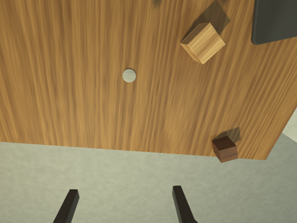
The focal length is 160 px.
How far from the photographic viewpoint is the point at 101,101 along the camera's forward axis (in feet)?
0.94

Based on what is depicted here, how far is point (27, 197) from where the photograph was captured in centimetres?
147.6

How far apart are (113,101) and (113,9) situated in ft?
0.47

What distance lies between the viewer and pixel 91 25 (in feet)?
0.76

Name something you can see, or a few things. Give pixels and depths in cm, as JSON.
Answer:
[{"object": "phone", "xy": [281, 0], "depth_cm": 23.7}, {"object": "cube", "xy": [202, 42], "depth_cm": 22.3}, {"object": "coin", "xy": [129, 75], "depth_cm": 26.9}]

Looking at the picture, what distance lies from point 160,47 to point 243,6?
130 mm

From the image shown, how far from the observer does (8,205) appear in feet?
4.94

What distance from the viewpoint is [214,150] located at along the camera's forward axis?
0.35 m

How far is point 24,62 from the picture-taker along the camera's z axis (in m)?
0.24

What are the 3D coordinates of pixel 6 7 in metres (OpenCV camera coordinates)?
(-0.201, -0.147, 0.211)

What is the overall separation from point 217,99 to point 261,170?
1.65 metres

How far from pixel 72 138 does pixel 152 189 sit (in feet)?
4.74

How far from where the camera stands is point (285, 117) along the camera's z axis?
0.34 m

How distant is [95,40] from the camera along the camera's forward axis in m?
0.24

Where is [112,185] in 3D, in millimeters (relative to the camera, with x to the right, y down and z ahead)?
(-342, 696, 1497)
